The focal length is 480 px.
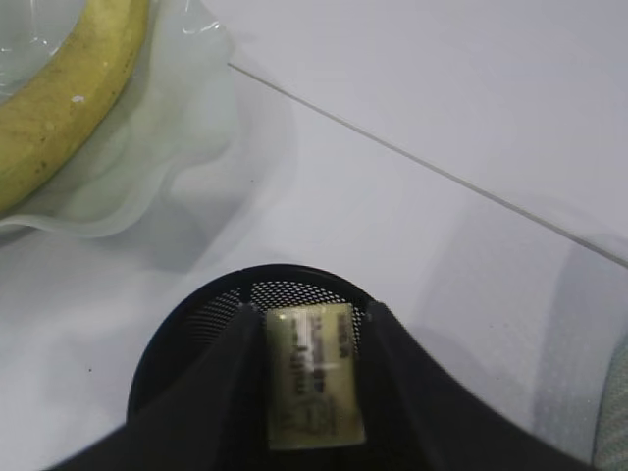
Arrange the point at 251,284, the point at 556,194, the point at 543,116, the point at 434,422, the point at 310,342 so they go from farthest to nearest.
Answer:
1. the point at 543,116
2. the point at 556,194
3. the point at 251,284
4. the point at 310,342
5. the point at 434,422

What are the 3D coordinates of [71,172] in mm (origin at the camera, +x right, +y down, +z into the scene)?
(-139, -25, 275)

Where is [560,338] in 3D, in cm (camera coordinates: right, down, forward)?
(14.2, 7.0, 28.1)

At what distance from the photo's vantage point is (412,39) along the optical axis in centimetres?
42.3

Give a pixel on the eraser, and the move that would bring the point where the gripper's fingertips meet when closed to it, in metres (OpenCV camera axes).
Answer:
(312,374), offset (0.000, 0.010, -0.013)

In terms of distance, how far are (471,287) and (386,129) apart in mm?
132

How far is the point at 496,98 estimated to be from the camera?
15.74 inches

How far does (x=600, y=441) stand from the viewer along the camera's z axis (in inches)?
9.49

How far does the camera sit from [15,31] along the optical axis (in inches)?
12.16

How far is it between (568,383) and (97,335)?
24.7 cm

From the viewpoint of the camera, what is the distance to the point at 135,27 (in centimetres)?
30.0

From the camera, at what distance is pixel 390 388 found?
0.085 meters

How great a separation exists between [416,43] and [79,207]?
0.999 ft

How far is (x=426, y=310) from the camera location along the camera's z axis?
27.4cm

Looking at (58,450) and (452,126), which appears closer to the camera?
(58,450)

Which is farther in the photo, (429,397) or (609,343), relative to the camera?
(609,343)

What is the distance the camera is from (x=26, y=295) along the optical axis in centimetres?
23.5

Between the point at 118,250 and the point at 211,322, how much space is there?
0.124 metres
